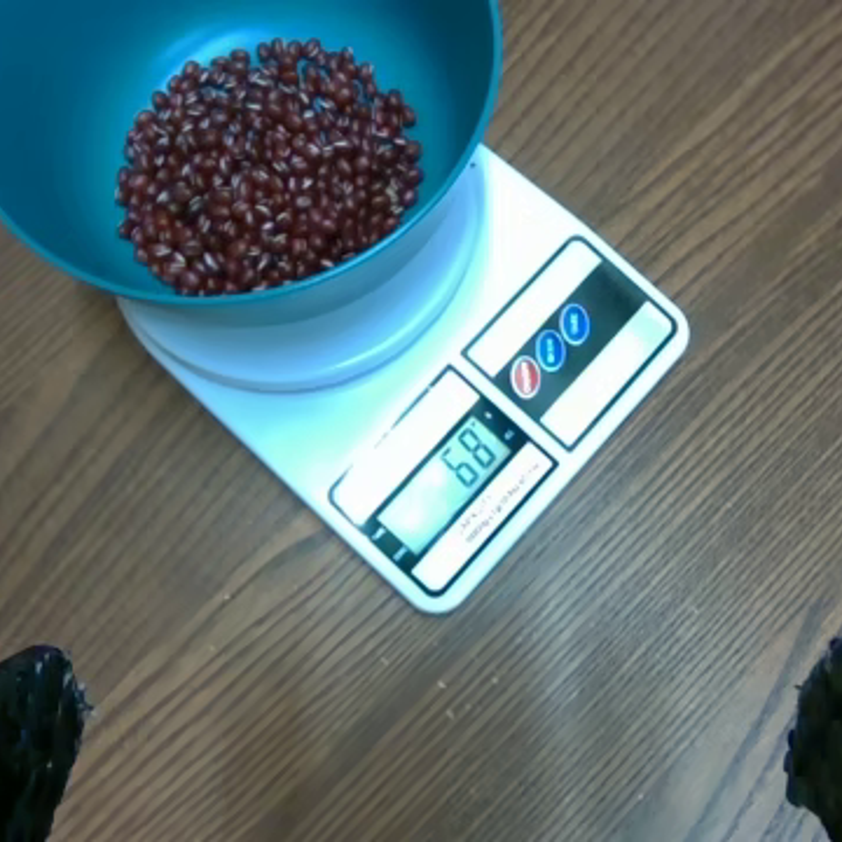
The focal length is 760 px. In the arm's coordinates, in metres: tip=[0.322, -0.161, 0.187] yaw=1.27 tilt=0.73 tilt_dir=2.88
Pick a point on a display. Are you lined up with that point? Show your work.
Display: pixel (454, 471)
Spot straight below the gripper: (464, 654)
Offset right in the image ≈ -0.003 m
Offset up in the image ≈ 0.065 m
Image right, in the arm's axes = (cos(yaw), sin(yaw)) = (cos(1.27), sin(1.27)) = (0.296, 0.955)
Image up, in the arm's axes = (-sin(yaw), cos(yaw)) = (-0.955, 0.296)
Move = offset right × image right + offset up × image up = -0.003 × (0.296, 0.955) + 0.065 × (-0.955, 0.296) = (-0.063, 0.016) m
New position = tip + move = (0.322, -0.161) + (-0.063, 0.016) = (0.259, -0.145) m
Length of the move = √((-0.063)² + 0.016²) = 0.065 m
Lined up (within 0.02 m)? 0.065 ≥ 0.02, so no
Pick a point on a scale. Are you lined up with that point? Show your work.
Scale: pixel (429, 405)
Spot straight below the gripper: (464, 654)
Offset right in the image ≈ -0.013 m
Offset up in the image ≈ 0.088 m
Image right, in the arm's axes = (cos(yaw), sin(yaw)) = (cos(1.27), sin(1.27)) = (0.296, 0.955)
Image up, in the arm's axes = (-sin(yaw), cos(yaw)) = (-0.955, 0.296)
Move = offset right × image right + offset up × image up = -0.013 × (0.296, 0.955) + 0.088 × (-0.955, 0.296) = (-0.088, 0.014) m
New position = tip + move = (0.322, -0.161) + (-0.088, 0.014) = (0.234, -0.147) m
Length of the move = √((-0.088)² + 0.014²) = 0.089 m
Lined up (within 0.02 m)? 0.089 ≥ 0.02, so no
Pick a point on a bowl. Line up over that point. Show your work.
Bowl: pixel (64, 61)
Spot straight below the gripper: (464, 654)
Offset right in the image ≈ -0.139 m
Offset up in the image ≈ 0.200 m
Image right, in the arm's axes = (cos(yaw), sin(yaw)) = (cos(1.27), sin(1.27)) = (0.296, 0.955)
Image up, in the arm's axes = (-sin(yaw), cos(yaw)) = (-0.955, 0.296)
Move = offset right × image right + offset up × image up = -0.139 × (0.296, 0.955) + 0.200 × (-0.955, 0.296) = (-0.232, -0.074) m
New position = tip + move = (0.322, -0.161) + (-0.232, -0.074) = (0.090, -0.235) m
Length of the move = √((-0.232)² + (-0.074)²) = 0.244 m
Lined up to begin with (within 0.02 m)? 0.244 ≥ 0.02, so no
